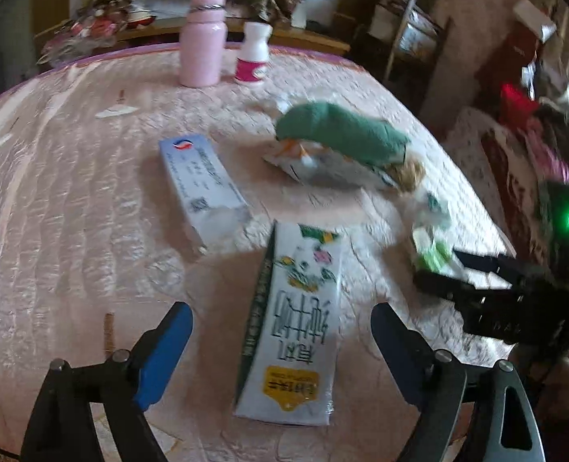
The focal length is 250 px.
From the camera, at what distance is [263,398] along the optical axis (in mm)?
97

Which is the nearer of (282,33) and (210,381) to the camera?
(210,381)

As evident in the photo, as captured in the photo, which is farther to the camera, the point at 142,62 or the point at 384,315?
the point at 142,62

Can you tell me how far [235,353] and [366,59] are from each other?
5.544 feet

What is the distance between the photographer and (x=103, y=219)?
0.169m

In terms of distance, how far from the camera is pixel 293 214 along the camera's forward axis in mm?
214

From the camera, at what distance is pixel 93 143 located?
0.216 meters

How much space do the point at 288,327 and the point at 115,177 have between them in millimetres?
209

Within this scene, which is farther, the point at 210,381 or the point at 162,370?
the point at 210,381

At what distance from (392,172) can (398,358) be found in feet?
0.730

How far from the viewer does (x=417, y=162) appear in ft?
0.819

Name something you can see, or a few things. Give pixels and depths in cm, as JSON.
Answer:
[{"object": "flattened white milk carton", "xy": [292, 332], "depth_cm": 11.9}]

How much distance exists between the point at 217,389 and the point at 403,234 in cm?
21.7

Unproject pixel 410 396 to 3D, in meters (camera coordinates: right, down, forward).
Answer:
(0.043, 0.055, 0.062)

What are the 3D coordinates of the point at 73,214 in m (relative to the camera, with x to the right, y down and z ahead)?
(-0.191, -0.017, 0.164)

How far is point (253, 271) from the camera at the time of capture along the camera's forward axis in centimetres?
17.6

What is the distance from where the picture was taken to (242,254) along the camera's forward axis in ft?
0.596

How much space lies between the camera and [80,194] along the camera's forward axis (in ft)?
0.578
